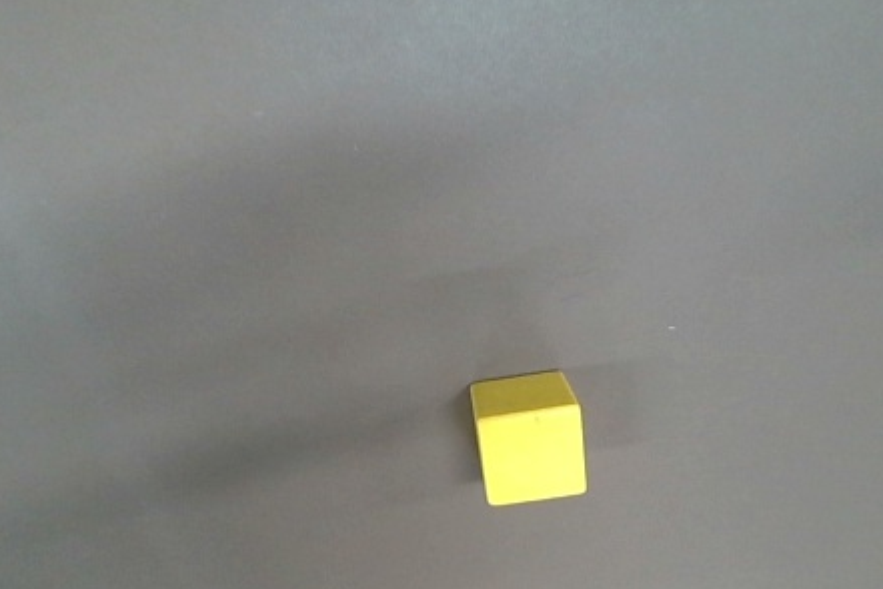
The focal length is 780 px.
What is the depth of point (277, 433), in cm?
42.0
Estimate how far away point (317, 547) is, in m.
0.45
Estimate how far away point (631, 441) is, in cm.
42.9
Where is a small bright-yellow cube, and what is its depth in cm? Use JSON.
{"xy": [529, 413], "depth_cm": 37.0}
